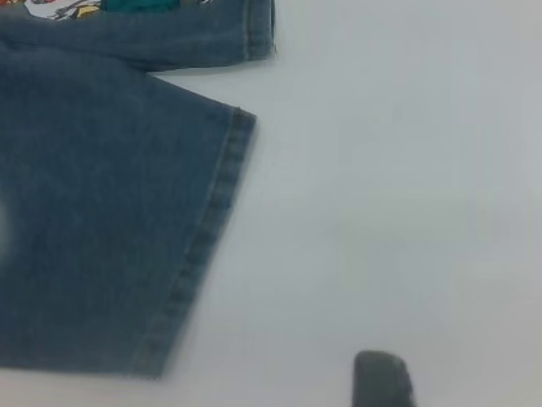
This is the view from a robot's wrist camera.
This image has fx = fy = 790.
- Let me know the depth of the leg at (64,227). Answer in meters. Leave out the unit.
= 0.484
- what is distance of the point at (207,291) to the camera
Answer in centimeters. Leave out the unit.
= 46.0
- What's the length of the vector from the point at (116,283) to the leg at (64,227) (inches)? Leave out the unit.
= 2.1
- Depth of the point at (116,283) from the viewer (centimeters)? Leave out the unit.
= 46.1
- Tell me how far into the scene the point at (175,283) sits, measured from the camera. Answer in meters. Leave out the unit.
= 0.460
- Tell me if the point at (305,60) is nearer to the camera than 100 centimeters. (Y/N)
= Y
